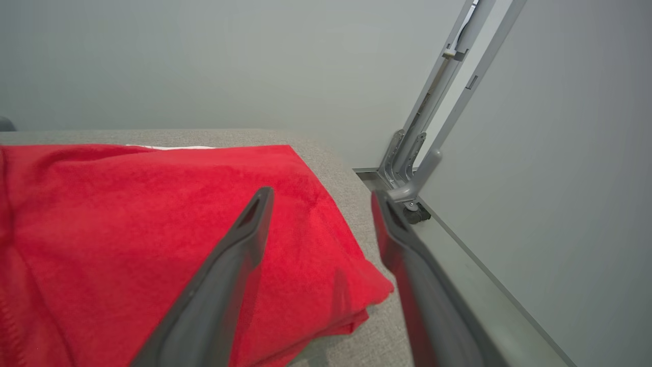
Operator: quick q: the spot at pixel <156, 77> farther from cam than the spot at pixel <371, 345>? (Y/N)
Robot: Y
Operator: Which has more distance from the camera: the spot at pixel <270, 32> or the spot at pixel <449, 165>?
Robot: The spot at pixel <449, 165>
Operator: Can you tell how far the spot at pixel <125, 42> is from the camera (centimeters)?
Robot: Around 41.9 cm
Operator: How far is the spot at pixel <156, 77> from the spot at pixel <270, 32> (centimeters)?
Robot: Around 24.0 cm
